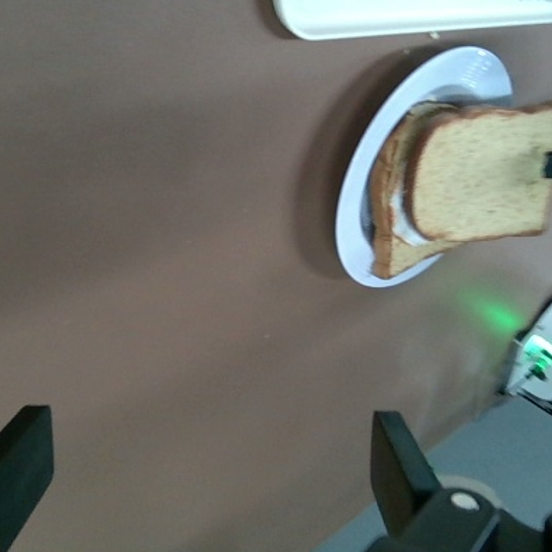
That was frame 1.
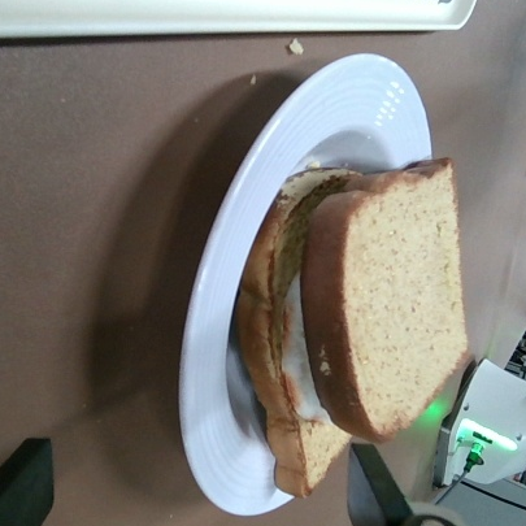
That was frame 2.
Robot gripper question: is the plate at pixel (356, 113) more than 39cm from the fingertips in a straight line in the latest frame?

No

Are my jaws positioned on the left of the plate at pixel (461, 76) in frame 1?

Yes

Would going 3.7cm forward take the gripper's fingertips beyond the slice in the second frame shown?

No

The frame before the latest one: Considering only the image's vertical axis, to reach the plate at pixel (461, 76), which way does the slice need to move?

Up

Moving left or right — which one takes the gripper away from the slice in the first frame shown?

Left

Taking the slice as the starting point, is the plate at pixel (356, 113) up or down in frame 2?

Up

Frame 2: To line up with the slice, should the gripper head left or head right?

Right

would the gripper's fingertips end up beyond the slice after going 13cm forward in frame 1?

No

